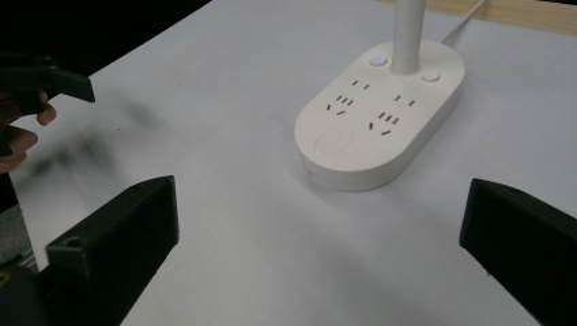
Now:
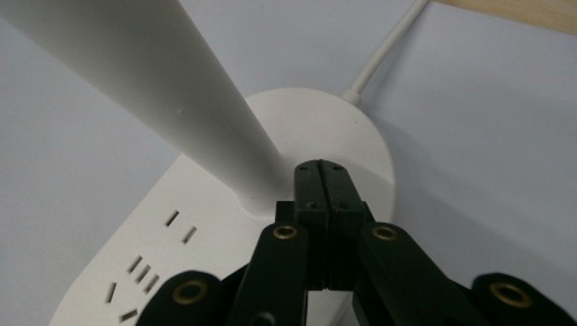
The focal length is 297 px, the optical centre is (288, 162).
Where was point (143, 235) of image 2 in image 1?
[340, 89]
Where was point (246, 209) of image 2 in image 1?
[396, 76]
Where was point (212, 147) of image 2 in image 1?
[413, 22]
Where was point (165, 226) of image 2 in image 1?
[352, 85]
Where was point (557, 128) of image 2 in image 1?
[535, 64]
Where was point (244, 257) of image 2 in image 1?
[397, 91]
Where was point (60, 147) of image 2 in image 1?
[248, 78]
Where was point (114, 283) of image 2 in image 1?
[329, 104]
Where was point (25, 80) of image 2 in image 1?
[211, 50]
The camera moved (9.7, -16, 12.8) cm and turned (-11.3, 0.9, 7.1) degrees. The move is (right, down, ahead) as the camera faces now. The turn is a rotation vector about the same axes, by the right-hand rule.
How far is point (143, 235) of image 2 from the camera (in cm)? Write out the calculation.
Same point in image 1: (340, 89)
Lens distortion: small
Without the rotation = (340, 89) rotated by (11.3, -0.9, -7.1) degrees = (325, 17)
Disparity in y = 17 − 235 = -218 px
Pixels from centre = 17 − 162 = -145 px
Depth = (focal length × move down − pixels from centre × move ahead) ÷ disparity = (297 × (-16) − (-145) × 12.8) ÷ (-218) = (-4752 − (-1856)) ÷ (-218) = -2896 ÷ (-218) = 13.3 cm
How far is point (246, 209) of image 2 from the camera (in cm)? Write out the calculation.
Same point in image 1: (396, 76)
Lens distortion: small
Without the rotation = (396, 76) rotated by (11.3, -0.9, -7.1) degrees = (384, -5)
Disparity in y = -5 − 209 = -214 px
Pixels from centre = -5 − 162 = -167 px
Depth = (focal length × move down − pixels from centre × move ahead) ÷ disparity = (297 × (-16) − (-167) × 12.8) ÷ (-214) = (-4752 − (-2137.6)) ÷ (-214) = -2614.4 ÷ (-214) = 12.2 cm
